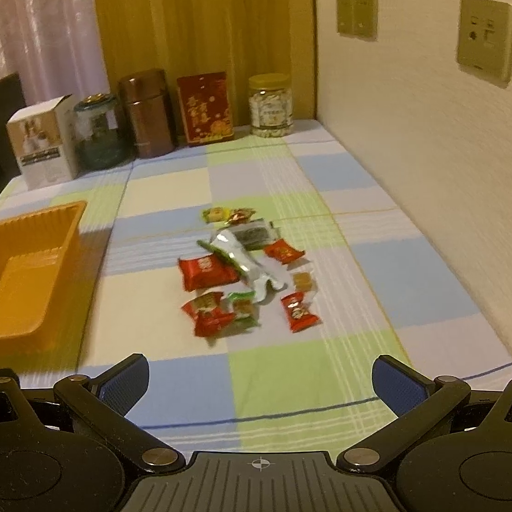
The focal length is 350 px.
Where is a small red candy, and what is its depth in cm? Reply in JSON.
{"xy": [300, 318], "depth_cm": 35.9}
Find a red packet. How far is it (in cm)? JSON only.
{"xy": [208, 270], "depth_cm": 40.1}
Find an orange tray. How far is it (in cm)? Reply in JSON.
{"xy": [3, 304], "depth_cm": 41.1}
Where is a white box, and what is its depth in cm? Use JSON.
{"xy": [42, 129], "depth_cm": 59.0}
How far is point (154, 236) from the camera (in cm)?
50.1
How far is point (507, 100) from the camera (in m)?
0.240
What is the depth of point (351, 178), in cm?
58.9
